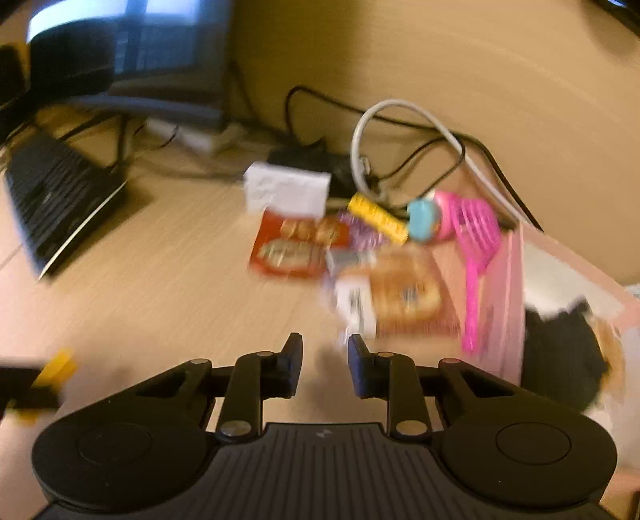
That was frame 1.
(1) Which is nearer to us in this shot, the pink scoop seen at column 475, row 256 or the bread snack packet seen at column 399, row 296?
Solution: The bread snack packet
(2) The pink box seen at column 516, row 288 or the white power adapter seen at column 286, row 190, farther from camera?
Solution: The white power adapter
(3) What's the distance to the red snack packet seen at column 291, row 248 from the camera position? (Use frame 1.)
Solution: 247 mm
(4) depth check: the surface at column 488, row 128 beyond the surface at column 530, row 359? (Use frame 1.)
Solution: Yes
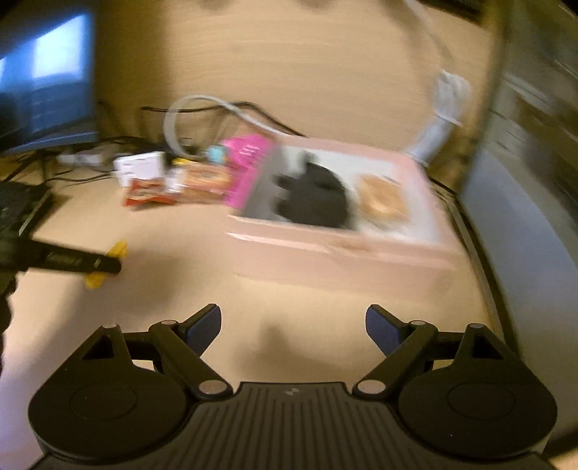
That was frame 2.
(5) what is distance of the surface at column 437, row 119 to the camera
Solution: 318 mm
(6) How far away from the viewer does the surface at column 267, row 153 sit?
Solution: 320 mm
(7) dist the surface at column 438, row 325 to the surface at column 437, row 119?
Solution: 283 mm
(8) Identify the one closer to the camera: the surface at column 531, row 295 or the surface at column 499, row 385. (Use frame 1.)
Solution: The surface at column 499, row 385
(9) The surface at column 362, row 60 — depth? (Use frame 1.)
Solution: 260 mm
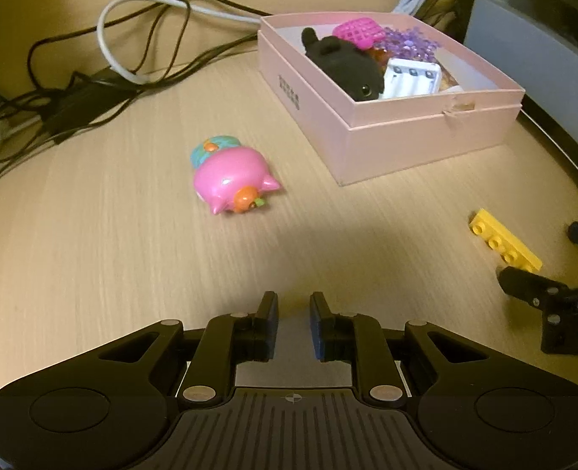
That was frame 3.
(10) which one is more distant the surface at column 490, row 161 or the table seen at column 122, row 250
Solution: The surface at column 490, row 161
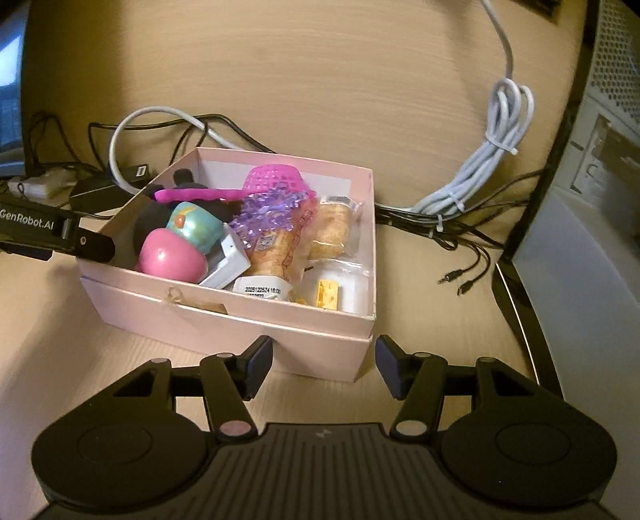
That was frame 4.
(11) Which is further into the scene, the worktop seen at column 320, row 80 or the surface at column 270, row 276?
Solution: The worktop seen at column 320, row 80
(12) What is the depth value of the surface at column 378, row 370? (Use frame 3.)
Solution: 69 mm
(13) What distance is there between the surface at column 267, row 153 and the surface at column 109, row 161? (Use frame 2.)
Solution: 378 mm
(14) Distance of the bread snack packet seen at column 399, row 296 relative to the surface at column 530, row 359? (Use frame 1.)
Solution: 105 mm
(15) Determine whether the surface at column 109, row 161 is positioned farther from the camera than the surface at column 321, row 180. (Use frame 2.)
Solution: Yes
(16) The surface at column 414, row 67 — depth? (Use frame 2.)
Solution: 304 mm
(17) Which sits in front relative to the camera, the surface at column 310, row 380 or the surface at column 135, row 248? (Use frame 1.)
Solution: The surface at column 310, row 380
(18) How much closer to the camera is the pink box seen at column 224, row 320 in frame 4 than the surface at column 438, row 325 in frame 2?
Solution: 70 mm
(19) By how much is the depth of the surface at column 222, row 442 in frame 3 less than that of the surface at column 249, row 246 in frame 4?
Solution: 161 mm
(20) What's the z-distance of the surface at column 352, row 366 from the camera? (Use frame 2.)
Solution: 203 mm
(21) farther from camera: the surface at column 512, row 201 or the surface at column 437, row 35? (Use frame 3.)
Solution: The surface at column 437, row 35
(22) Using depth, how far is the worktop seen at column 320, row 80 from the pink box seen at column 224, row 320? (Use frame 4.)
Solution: 254 mm
